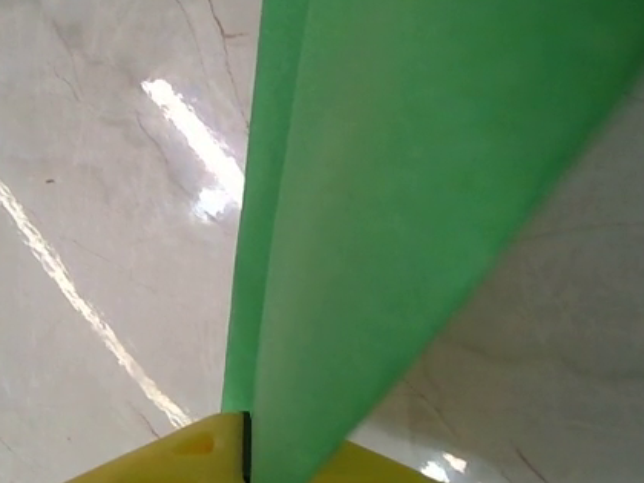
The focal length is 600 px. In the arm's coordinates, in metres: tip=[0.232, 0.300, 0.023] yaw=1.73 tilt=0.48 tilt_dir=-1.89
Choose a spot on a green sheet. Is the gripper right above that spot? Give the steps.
Green sheet: pixel (466, 5)
Going straight down, the gripper lands at: (288, 401)
Gap right in the image ≈ 0.027 m
Gap up in the image ≈ 0.065 m
Image right, in the arm's axes = (cos(yaw), sin(yaw)) = (cos(1.73), sin(1.73)) = (-0.159, 0.987)
Image up, in the arm's axes = (-sin(yaw), cos(yaw)) = (-0.987, -0.159)
Move = gap right × image right + gap up × image up = 0.027 × (-0.159, 0.987) + 0.065 × (-0.987, -0.159) = (-0.068, 0.016) m
New position = tip + move = (0.232, 0.300) + (-0.068, 0.016) = (0.164, 0.316) m
Length of the move = √((-0.068)² + 0.016²) = 0.070 m
Lined up (within 0.02 m)? 0.070 ≥ 0.02, so no
